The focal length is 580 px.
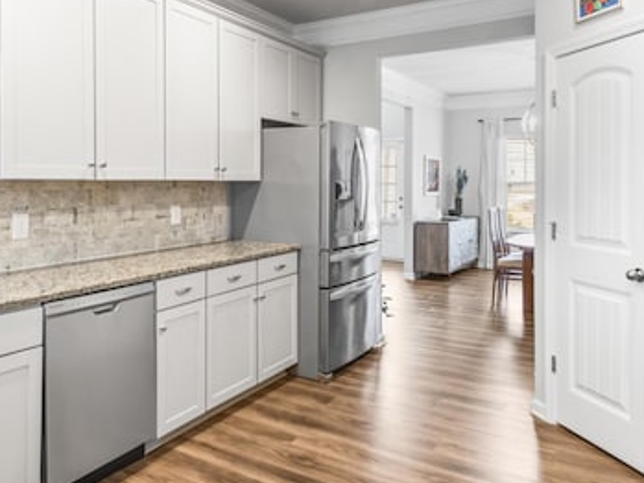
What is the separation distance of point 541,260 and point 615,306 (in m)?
0.53

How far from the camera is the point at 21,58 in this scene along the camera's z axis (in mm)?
2331

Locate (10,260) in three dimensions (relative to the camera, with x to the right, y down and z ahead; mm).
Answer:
(-1483, 91, 2667)

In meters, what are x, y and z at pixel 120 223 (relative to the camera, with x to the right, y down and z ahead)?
(-1.17, -0.10, 3.30)

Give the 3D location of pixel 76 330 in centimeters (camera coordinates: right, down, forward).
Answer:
(-100, 36, 233)

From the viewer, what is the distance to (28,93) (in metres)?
2.38

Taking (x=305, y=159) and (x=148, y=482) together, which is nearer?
(x=148, y=482)

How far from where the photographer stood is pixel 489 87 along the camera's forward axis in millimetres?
8387

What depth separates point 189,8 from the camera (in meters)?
3.27

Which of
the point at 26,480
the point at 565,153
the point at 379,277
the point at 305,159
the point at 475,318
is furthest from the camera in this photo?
the point at 475,318

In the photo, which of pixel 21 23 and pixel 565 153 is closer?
pixel 21 23

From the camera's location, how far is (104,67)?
8.94 feet

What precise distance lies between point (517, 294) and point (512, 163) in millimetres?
2619

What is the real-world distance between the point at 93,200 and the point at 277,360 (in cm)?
154

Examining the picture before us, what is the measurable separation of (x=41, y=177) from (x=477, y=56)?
5114 mm

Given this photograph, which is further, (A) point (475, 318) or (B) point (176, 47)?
(A) point (475, 318)

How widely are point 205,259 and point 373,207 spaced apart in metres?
1.63

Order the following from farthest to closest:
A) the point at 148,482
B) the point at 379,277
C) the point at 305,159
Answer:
the point at 379,277 → the point at 305,159 → the point at 148,482

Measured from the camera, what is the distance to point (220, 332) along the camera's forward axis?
3.25m

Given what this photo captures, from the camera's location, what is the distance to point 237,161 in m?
3.80

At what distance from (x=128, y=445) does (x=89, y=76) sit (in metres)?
1.72

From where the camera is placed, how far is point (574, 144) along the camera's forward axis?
10.1 ft

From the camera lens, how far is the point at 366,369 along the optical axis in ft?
13.9
